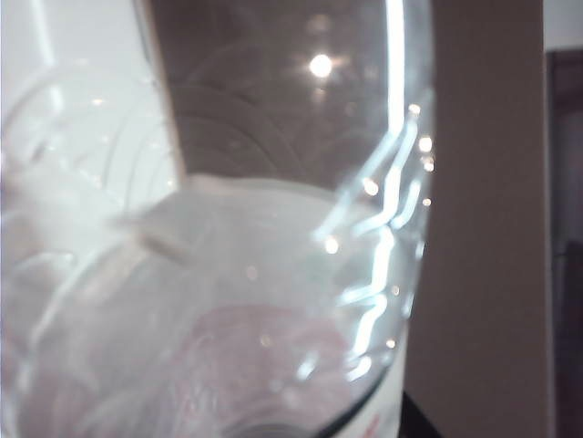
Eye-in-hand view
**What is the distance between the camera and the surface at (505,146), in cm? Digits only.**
33.3

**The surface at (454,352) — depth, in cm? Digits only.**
35.3

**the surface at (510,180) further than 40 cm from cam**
no

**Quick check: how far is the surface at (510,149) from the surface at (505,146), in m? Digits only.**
0.005

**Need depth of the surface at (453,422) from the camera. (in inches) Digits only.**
14.1

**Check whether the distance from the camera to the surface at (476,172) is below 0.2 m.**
no

